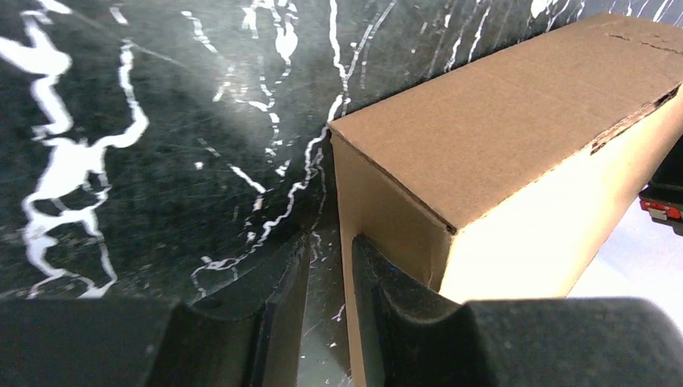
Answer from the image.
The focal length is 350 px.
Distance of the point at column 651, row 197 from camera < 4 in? No
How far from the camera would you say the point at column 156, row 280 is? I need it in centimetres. That's 12 cm.
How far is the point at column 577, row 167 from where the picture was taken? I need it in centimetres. Depth: 11 cm.
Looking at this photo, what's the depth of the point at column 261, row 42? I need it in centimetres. Approximately 9 cm.
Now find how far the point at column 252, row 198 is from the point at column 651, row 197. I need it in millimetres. It comes to 232 mm.
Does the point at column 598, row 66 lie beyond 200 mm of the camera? No
